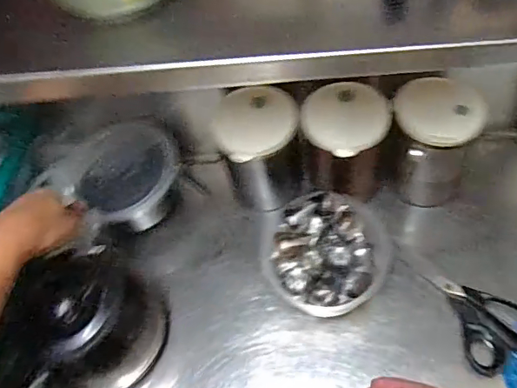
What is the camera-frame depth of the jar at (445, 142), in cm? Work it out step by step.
Edges: (440, 77), (440, 205)
Real span across the line of sight: about 15.9 cm
Apparent span = 205 - 77 = 128 px
Focal length: about 480 px
Distance = focal length * real span / apparent span = 480 * 15.9 / 128 = 59.6 cm
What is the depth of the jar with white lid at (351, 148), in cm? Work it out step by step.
Edges: (354, 81), (355, 198)
Real span across the line of sight: about 14.6 cm
Apparent span = sqrt((355 - 354)^2 + (198 - 81)^2) = 117 px
Distance = focal length * real span / apparent span = 480 * 14.6 / 117 = 59.9 cm
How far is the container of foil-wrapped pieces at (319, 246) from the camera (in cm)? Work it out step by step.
Edges: (260, 253), (393, 253)
Real span across the line of sight: about 15.3 cm
Apparent span = 393 - 260 = 133 px
Distance = focal length * real span / apparent span = 480 * 15.3 / 133 = 55.2 cm
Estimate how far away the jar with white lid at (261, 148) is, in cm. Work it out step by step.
Edges: (257, 85), (257, 210)
Real span across the line of sight: about 16.1 cm
Apparent span = 210 - 85 = 125 px
Distance = focal length * real span / apparent span = 480 * 16.1 / 125 = 61.8 cm
